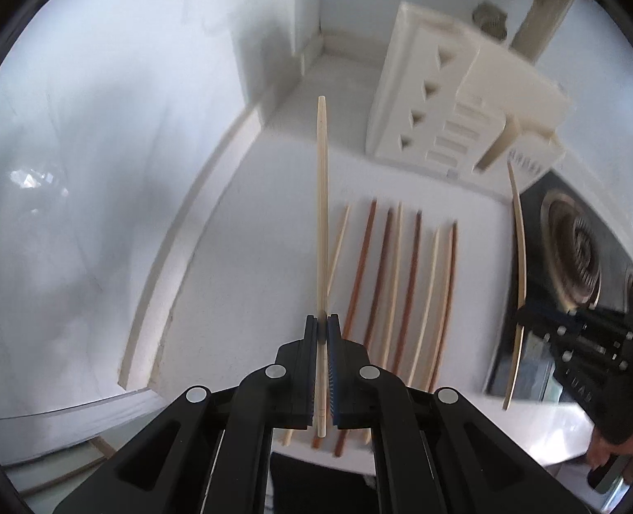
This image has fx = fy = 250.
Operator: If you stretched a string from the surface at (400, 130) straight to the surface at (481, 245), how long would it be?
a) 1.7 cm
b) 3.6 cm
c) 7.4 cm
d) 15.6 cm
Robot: d
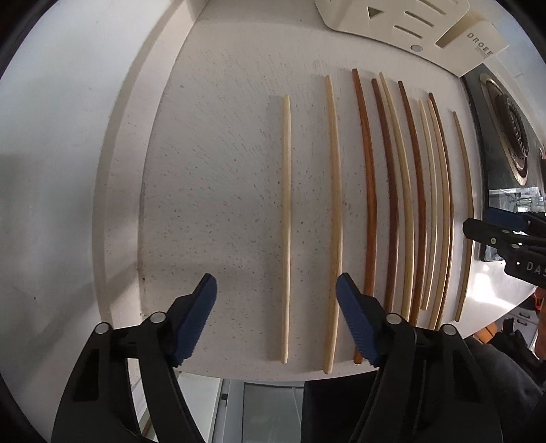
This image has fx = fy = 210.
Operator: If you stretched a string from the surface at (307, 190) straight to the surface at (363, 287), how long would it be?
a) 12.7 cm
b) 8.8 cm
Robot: b
